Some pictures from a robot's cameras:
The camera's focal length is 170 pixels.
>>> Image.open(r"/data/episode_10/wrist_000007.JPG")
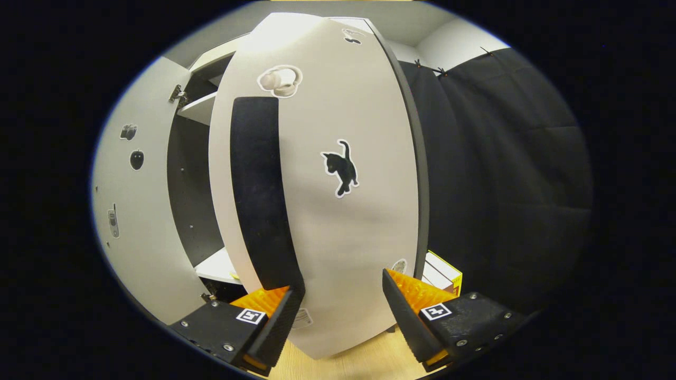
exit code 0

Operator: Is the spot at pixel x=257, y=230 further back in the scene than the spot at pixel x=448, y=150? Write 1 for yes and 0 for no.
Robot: 0
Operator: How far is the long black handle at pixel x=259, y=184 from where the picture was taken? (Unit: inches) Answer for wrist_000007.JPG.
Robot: 3.9
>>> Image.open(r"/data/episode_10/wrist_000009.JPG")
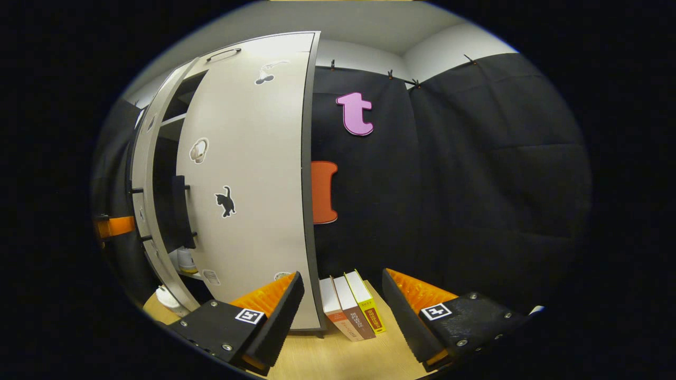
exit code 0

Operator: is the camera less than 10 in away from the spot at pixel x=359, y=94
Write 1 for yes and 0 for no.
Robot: 0
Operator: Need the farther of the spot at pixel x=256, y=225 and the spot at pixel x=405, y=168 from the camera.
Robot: spot at pixel x=405, y=168
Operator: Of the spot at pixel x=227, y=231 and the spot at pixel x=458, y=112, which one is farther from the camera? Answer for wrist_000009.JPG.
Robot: spot at pixel x=458, y=112
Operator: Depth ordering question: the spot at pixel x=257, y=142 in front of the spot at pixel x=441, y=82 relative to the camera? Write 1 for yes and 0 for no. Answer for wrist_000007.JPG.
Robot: 1
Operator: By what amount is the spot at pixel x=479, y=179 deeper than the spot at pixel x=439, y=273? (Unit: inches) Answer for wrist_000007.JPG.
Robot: 14.5
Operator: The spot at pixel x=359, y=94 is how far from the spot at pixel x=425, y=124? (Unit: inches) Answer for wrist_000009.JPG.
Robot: 17.4
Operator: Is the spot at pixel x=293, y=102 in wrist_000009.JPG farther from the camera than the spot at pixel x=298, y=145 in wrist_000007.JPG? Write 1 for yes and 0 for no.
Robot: 1
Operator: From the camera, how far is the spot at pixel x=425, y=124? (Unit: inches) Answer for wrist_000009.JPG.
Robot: 33.1
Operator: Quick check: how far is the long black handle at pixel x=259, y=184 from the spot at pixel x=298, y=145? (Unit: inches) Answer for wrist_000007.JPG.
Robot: 1.9
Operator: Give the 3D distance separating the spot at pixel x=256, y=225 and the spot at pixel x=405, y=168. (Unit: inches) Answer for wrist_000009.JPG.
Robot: 29.4
